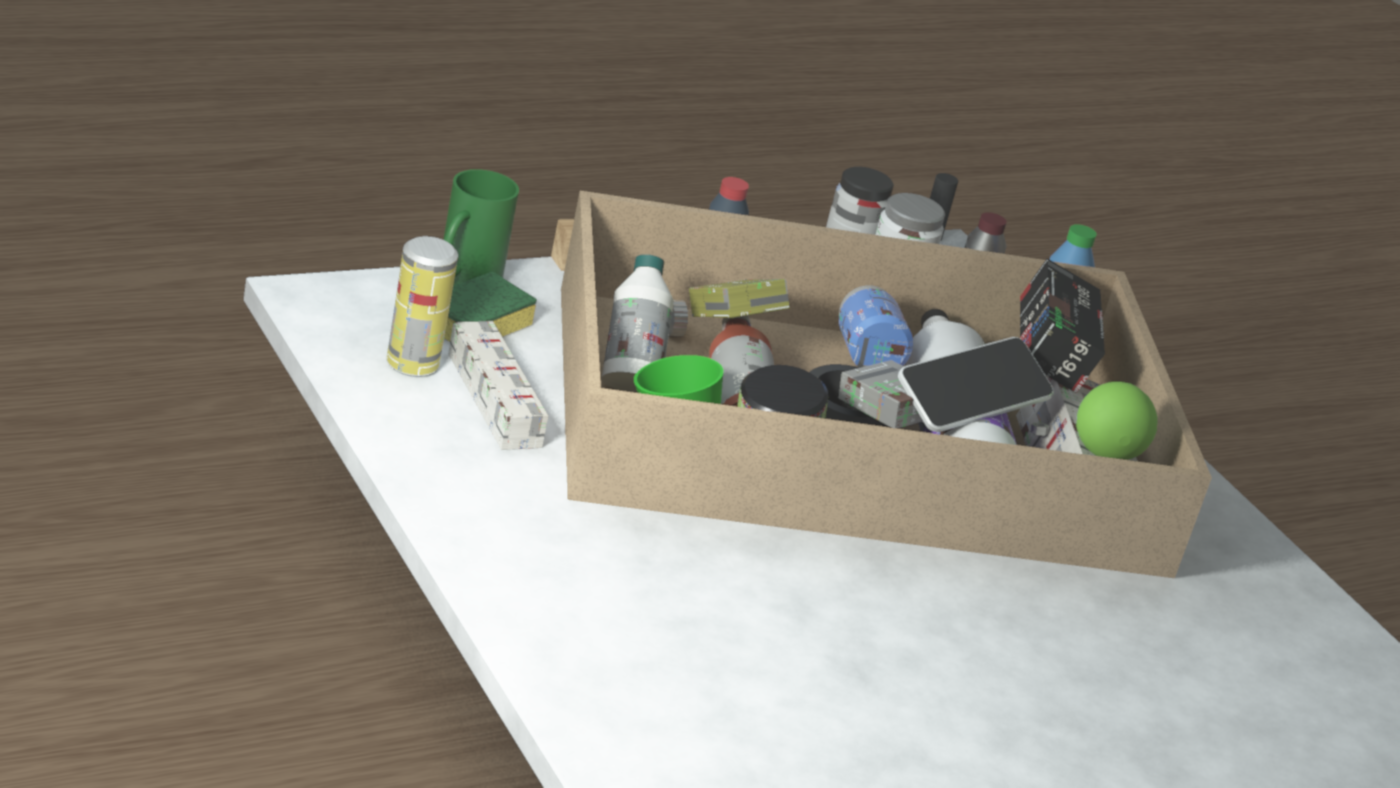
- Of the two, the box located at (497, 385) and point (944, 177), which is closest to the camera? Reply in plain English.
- Closer: the box located at (497, 385)
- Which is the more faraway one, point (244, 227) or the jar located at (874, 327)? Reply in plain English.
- Point (244, 227) is farther.
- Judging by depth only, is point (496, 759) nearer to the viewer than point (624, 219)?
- No.
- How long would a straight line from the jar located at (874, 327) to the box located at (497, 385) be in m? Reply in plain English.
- About 0.39m.
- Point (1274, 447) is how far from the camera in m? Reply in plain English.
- I'd say 4.08m.
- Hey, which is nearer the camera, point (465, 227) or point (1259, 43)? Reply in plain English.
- The nearer one is point (465, 227).
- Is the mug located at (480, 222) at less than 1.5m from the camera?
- No.
